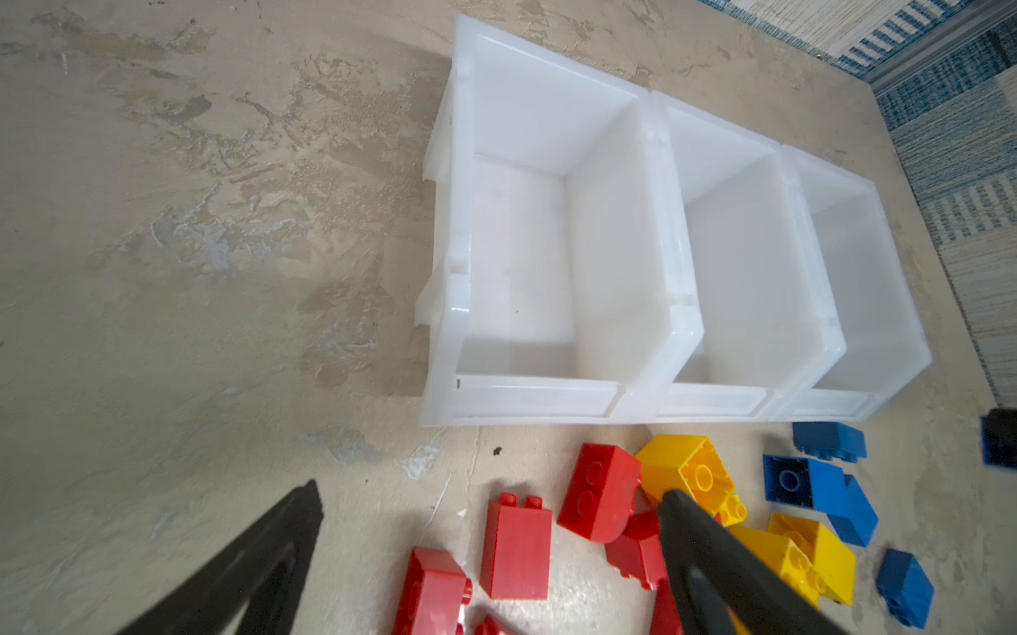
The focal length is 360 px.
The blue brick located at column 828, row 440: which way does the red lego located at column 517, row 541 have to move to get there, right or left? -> right
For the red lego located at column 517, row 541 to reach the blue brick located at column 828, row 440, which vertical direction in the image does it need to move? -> up
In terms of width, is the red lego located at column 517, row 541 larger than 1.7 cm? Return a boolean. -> true
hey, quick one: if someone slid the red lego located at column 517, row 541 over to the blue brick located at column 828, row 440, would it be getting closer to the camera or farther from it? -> farther
